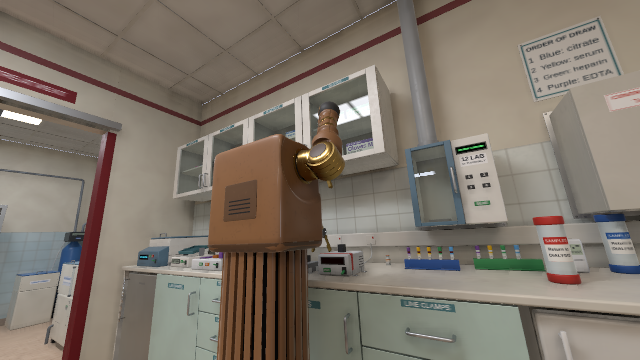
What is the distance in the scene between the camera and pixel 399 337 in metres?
0.81

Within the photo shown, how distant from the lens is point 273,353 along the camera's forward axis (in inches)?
23.74

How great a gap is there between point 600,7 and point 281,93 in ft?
6.84

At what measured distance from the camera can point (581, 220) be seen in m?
1.05

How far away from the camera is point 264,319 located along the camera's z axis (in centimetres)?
64.3

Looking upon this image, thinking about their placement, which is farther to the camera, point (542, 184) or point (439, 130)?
point (439, 130)

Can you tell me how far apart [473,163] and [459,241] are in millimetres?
440

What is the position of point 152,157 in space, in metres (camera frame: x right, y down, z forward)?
(-1.741, -0.234, 2.392)

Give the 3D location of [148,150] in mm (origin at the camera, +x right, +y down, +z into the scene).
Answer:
(-1766, -304, 2371)

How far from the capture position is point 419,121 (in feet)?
4.42

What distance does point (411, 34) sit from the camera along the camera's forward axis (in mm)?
1463

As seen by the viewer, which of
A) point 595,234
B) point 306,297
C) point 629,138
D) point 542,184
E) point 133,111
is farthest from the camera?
point 133,111

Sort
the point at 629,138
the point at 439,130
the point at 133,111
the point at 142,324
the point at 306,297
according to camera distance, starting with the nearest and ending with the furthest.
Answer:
the point at 306,297, the point at 629,138, the point at 439,130, the point at 142,324, the point at 133,111

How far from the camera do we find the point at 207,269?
4.903 ft

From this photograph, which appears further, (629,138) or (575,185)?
(575,185)

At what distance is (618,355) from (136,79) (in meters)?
3.53

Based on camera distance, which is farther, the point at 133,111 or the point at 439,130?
the point at 133,111

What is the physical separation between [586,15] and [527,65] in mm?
315

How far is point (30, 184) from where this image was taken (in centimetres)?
383.8

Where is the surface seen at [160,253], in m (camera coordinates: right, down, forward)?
(-1.301, 0.599, 1.877)

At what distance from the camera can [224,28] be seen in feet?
6.31

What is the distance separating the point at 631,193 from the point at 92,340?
3298mm

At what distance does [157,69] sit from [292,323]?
109.00 inches
